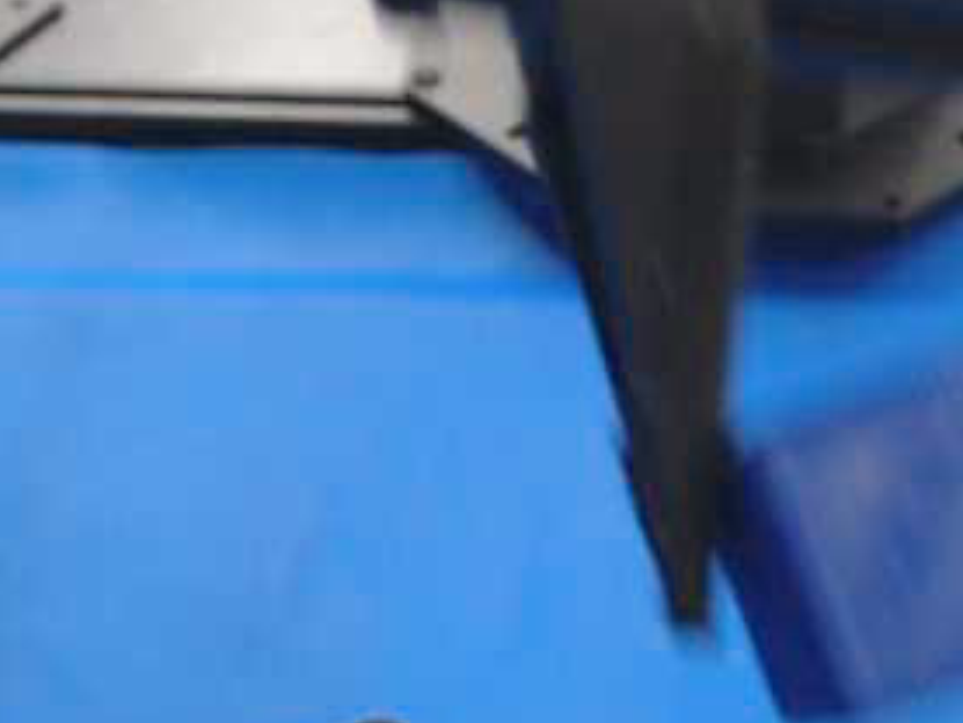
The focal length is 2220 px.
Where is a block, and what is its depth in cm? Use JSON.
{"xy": [926, 526], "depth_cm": 19.4}
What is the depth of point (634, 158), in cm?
19.9
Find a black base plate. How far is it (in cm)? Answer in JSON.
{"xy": [33, 15], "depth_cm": 69.2}
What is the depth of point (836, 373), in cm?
58.3
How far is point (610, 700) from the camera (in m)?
0.509
